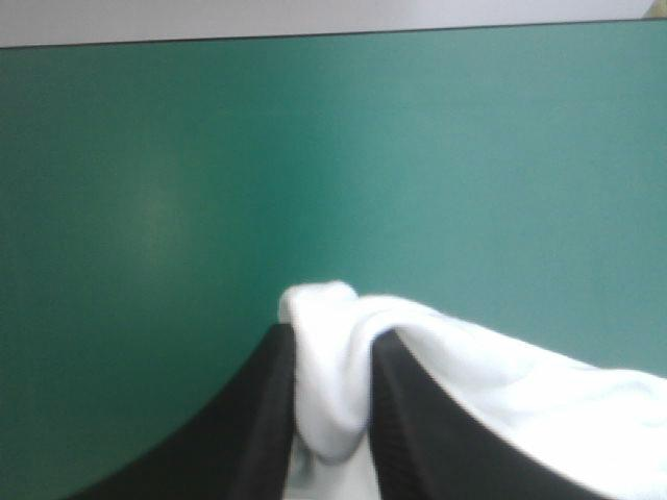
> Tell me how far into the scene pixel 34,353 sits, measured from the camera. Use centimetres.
About 23.0 centimetres
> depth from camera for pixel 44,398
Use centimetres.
About 22.2 centimetres
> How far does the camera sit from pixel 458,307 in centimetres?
About 22.6 centimetres
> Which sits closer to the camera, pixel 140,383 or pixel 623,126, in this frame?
Pixel 140,383
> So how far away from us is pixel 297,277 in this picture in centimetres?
About 23.6 centimetres
